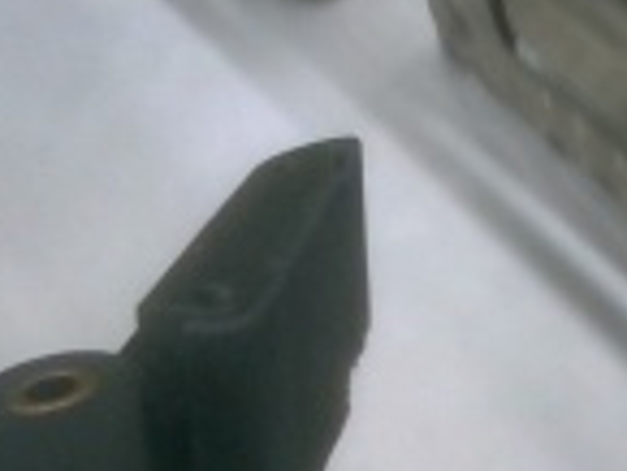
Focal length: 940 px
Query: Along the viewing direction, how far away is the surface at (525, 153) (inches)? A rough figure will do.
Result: 8
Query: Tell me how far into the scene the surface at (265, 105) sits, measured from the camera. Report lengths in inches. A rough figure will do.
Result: 9
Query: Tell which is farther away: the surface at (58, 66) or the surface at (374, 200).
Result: surface at (58, 66)
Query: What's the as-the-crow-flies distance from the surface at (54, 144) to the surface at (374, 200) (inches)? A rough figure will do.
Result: 3
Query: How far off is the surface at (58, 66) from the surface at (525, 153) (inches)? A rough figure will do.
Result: 5
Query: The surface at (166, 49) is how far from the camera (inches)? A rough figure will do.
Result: 10
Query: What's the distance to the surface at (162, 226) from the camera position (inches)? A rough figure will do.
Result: 9
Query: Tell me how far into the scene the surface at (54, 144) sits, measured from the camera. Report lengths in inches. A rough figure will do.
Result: 10
